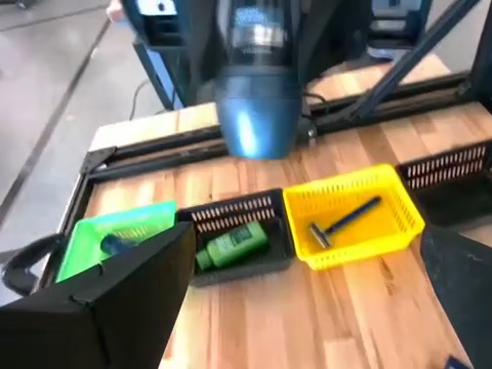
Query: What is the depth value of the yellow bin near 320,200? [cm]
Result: ~47 cm
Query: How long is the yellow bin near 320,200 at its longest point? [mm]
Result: ~161 mm
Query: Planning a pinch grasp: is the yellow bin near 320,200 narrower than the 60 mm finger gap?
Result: no
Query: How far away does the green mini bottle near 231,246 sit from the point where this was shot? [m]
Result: ~0.45 m
